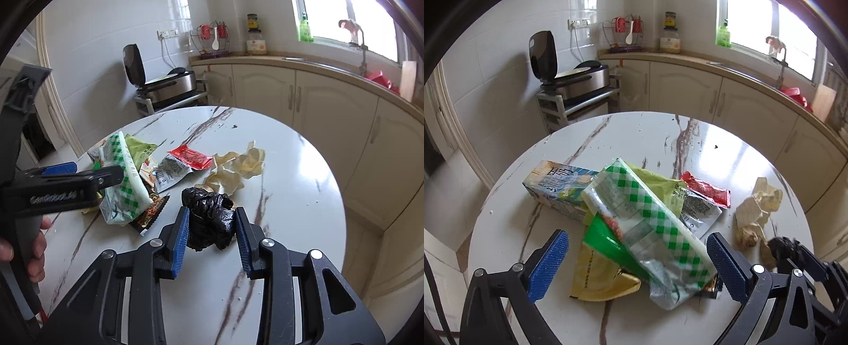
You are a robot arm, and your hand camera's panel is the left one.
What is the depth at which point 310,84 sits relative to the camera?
574 mm

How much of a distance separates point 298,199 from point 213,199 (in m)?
0.105

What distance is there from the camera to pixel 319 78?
0.527 m

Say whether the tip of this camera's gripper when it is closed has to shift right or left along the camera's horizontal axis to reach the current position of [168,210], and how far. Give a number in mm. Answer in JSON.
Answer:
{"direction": "left", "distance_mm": 51}

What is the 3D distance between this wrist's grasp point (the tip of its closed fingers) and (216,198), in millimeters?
16

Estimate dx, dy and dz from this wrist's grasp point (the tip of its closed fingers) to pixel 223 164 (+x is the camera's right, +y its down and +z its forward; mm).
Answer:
(14, -43, 54)

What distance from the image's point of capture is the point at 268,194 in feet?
0.584

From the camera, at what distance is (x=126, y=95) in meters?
0.902

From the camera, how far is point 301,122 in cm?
73.9

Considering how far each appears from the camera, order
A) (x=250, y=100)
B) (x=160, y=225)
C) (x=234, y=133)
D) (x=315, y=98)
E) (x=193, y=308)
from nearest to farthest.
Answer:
1. (x=193, y=308)
2. (x=160, y=225)
3. (x=234, y=133)
4. (x=315, y=98)
5. (x=250, y=100)

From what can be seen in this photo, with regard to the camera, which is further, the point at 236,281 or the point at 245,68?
the point at 245,68

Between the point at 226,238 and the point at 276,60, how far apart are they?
0.858 m

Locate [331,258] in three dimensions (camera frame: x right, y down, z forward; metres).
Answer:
(0.114, 0.082, 0.105)

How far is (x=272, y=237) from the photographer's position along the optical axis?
5.49 inches

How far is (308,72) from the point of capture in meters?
0.547

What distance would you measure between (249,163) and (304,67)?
0.710 metres

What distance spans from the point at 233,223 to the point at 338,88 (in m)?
0.760

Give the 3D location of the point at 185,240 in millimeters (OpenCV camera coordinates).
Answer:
(-16, 45, 100)

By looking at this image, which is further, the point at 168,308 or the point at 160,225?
the point at 160,225

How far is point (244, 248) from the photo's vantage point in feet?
0.266

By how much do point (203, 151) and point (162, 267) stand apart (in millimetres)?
207

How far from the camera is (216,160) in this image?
0.194 metres

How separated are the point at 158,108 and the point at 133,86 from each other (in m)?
0.301

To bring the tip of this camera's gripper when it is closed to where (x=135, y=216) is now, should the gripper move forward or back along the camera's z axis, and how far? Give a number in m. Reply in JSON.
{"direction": "forward", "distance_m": 0.026}

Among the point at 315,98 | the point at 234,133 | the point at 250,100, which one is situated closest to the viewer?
the point at 234,133

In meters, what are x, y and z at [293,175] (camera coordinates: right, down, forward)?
(0.108, 0.005, 0.192)

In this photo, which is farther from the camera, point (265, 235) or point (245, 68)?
point (245, 68)
